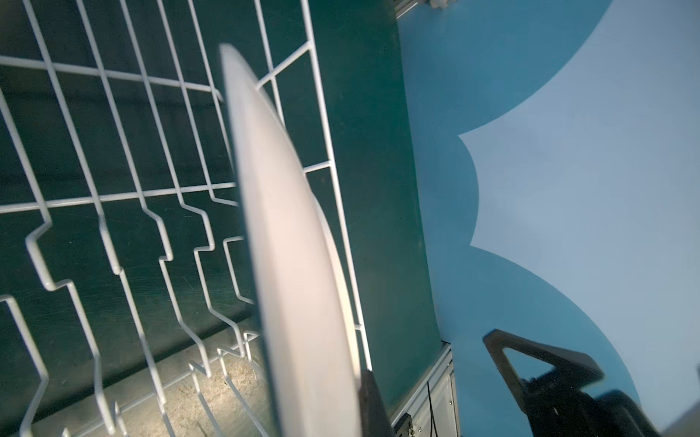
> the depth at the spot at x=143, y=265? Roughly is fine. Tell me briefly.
19cm from the camera.
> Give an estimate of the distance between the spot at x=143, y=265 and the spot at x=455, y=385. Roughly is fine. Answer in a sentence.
I'd say 72cm.
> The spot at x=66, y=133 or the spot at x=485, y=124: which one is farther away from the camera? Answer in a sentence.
I think the spot at x=485, y=124.
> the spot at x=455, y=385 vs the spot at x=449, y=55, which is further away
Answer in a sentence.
The spot at x=455, y=385 is the farther one.
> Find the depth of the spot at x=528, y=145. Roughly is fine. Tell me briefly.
44cm from the camera.
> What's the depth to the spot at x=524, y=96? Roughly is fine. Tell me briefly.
Around 43cm.
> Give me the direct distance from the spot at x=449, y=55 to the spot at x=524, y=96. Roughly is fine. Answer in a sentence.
My estimate is 15cm.
